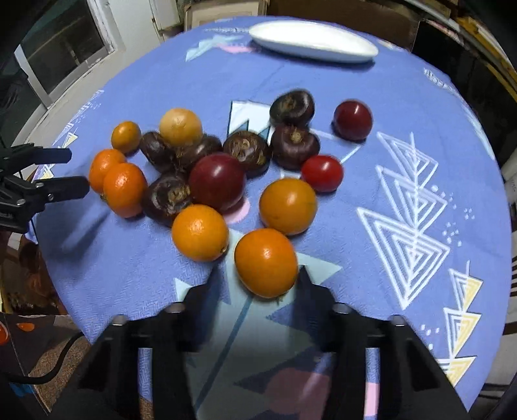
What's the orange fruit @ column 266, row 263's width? about 3.3 centimetres
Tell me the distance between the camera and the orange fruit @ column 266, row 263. about 10.0 centimetres
